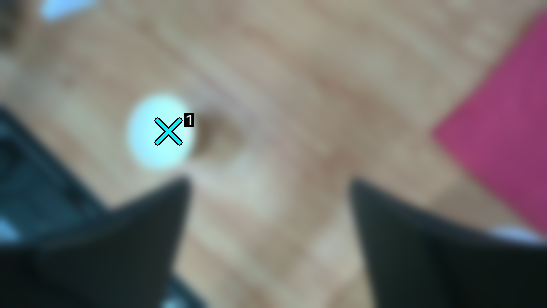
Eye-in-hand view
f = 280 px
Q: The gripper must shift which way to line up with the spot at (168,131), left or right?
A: left
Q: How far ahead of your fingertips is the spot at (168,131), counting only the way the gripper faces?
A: approximately 19.3 cm
